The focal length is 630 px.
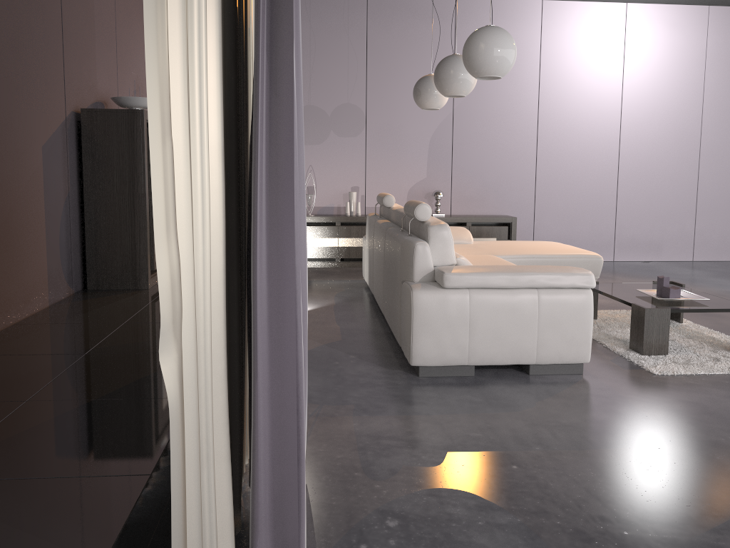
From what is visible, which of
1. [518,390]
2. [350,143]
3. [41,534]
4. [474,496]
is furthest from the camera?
[350,143]

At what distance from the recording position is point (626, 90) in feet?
24.2

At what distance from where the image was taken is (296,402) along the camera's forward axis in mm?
1537

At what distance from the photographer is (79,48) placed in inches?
149

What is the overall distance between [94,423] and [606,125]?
6931 mm

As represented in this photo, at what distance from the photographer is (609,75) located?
289 inches

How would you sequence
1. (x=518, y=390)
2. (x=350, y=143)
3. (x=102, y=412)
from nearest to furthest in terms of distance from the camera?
(x=102, y=412)
(x=518, y=390)
(x=350, y=143)

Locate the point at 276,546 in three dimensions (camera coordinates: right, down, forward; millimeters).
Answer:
(-223, 762, 1587)

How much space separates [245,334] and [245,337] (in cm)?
1

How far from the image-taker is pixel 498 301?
10.2 feet

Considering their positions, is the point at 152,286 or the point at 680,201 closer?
the point at 152,286

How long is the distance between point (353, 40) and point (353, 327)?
4.03 meters

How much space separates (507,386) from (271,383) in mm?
1796

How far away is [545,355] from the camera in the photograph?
10.4ft

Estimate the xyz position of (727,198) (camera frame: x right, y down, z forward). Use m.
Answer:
(4.38, -0.53, 7.62)

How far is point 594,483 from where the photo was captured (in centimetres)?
208

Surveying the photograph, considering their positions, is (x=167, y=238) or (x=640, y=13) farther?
(x=640, y=13)

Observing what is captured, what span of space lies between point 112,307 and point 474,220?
4475 mm

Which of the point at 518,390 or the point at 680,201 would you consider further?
the point at 680,201

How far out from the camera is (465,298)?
3107mm

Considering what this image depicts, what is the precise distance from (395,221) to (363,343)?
43.4 inches

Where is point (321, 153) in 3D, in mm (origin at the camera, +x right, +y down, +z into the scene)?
(-496, -1007, 7150)

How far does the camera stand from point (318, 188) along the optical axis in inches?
283
